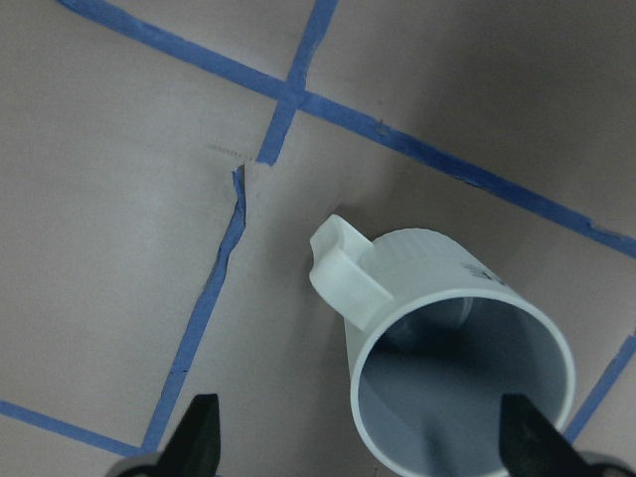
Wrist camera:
Query: I want to know how far the spot at x=53, y=215 is from the camera. [cm]
Result: Approximately 24.4 centimetres.
Query: I need the actual distance from the spot at x=426, y=320 to the spot at x=283, y=175, not the on-screen one. [cm]
Result: Approximately 11.4 centimetres.
Query: Determine whether the spot at x=107, y=157 is located at a distance greater than 20 centimetres from the camera. Write 1 for yes and 0 for no.
Result: 1
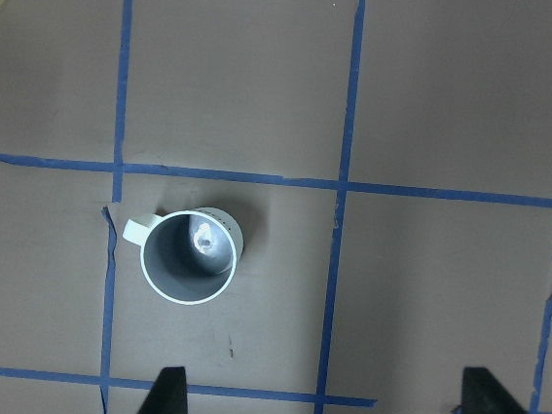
Query: I want to know how far the spot at x=428, y=179 is from the camera. [cm]
Result: Approximately 48.0 centimetres.
Query: I need the actual distance from the spot at x=439, y=379 to the spot at x=286, y=297, not the on-screen one. [cm]
Result: Approximately 19.4 centimetres.
Query: Determine whether the spot at x=535, y=100 is located at a distance greater than 100 centimetres from the camera. Write 1 for yes and 0 for no.
Result: 0
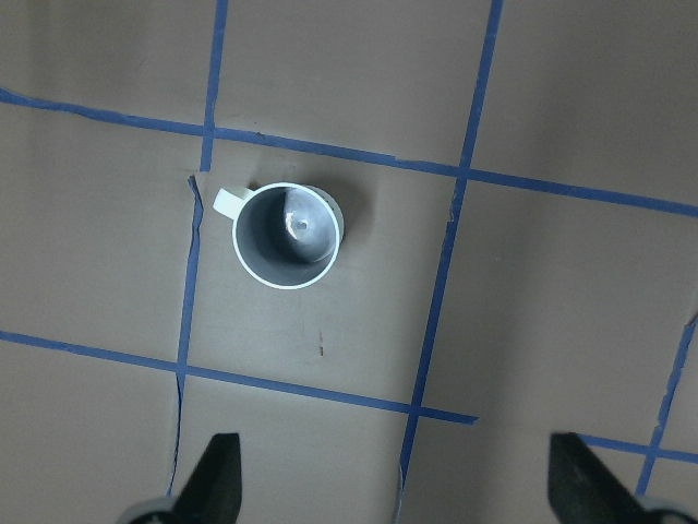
Query: I want to know how far the spot at x=647, y=63 is from the camera. [cm]
Result: Approximately 44.3 centimetres.
Query: I need the actual distance from the spot at x=398, y=447 to the spot at x=215, y=317, not the on-screen one. [cm]
Result: Approximately 22.8 centimetres.
Query: Determine whether the spot at x=182, y=447 is located at a distance greater than 100 centimetres from the camera. Write 1 for yes and 0 for no.
Result: 0
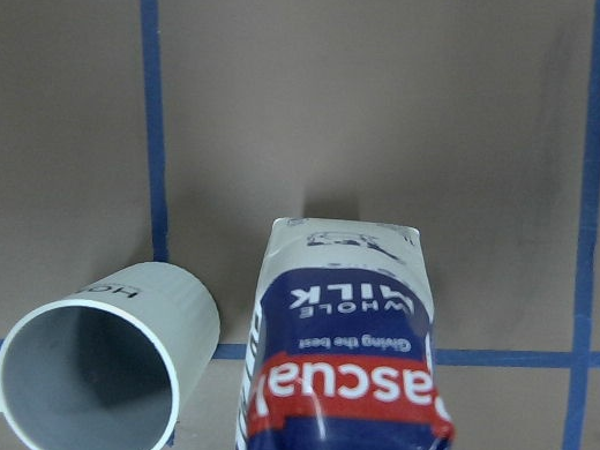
Query: I want to know how far the spot at x=351, y=75 is from the camera. [cm]
Result: Approximately 29.7 centimetres.
Query: I need the actual distance from the spot at x=410, y=185 to the spot at x=227, y=36, not the on-screen one. [cm]
Result: Approximately 13.0 centimetres.
Query: Determine whether the spot at x=364, y=291 is located at a distance greater than 10 centimetres from the camera. Write 1 for yes and 0 for no.
Result: 1
